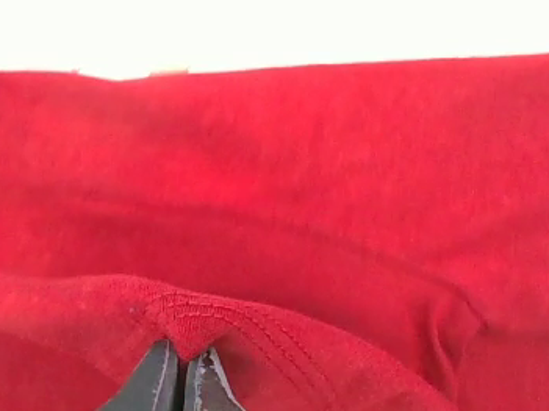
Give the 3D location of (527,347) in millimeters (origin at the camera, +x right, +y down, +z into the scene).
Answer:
(95, 54, 234)

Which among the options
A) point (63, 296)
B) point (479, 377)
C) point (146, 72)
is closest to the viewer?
point (63, 296)

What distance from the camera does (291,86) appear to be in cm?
25.0

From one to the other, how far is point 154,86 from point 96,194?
5.0cm

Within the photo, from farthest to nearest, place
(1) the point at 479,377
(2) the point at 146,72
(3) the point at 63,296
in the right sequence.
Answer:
(2) the point at 146,72, (1) the point at 479,377, (3) the point at 63,296

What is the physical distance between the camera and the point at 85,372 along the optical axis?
226mm

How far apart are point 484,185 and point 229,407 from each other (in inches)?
6.93

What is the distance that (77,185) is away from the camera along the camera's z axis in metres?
0.242

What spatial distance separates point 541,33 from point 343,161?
96mm

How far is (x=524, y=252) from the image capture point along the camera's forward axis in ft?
0.790

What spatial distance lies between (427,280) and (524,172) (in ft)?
0.185

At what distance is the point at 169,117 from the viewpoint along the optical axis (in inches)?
9.72

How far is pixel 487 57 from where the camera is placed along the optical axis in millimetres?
255

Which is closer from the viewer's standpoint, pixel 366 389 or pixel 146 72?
pixel 366 389

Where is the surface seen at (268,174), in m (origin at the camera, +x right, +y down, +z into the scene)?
(-0.003, -0.012, 0.245)

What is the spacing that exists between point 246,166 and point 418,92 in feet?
0.242

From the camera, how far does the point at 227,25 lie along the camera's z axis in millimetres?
260

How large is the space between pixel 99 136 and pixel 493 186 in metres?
0.157

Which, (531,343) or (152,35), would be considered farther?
(152,35)

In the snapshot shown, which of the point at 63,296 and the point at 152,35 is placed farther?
the point at 152,35

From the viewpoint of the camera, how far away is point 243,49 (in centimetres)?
25.8

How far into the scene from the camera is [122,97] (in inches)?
9.81

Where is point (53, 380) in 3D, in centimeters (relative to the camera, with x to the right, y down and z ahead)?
(-8.6, 6.8, 22.6)
